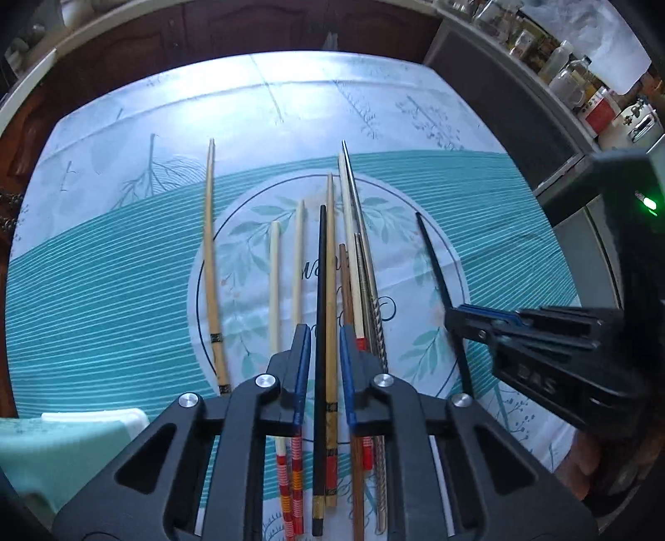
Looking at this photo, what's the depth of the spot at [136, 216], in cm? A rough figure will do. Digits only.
16
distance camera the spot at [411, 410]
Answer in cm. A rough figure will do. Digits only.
6
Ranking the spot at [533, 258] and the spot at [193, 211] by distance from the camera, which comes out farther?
spot at [533, 258]
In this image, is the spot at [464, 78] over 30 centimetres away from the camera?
Yep
